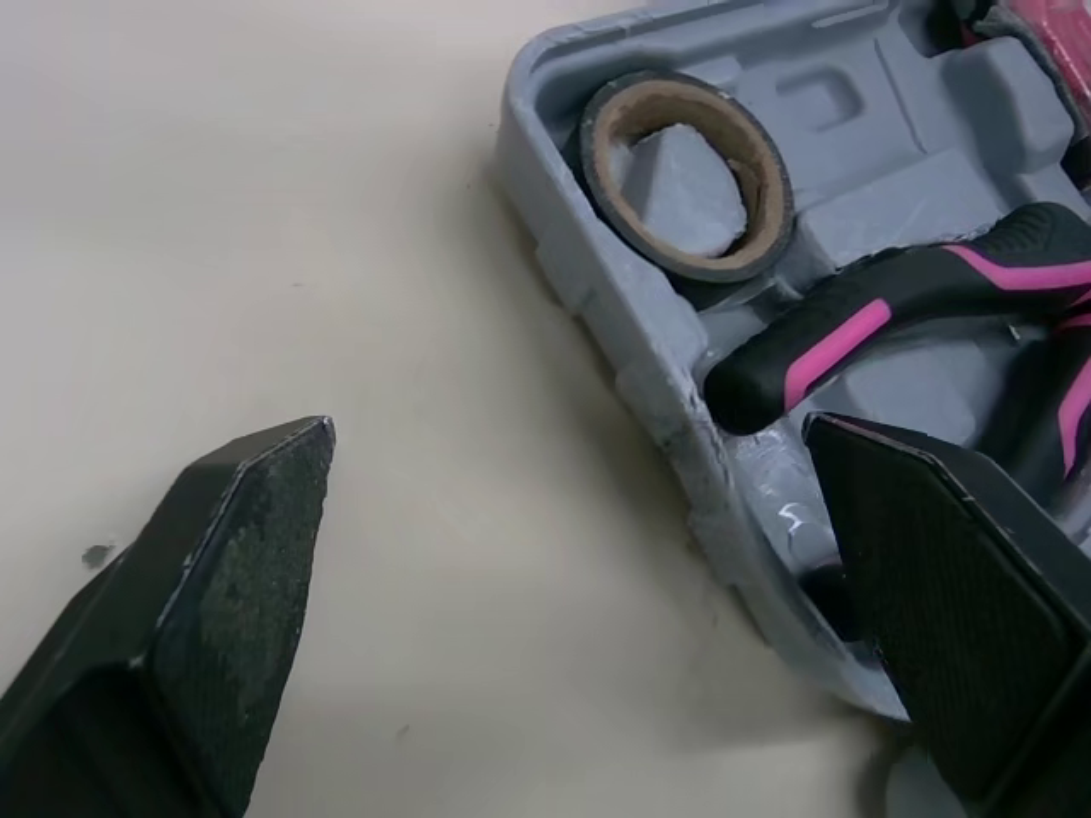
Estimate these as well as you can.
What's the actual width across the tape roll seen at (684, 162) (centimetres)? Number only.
4.1
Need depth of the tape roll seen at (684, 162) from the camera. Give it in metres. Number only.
0.112
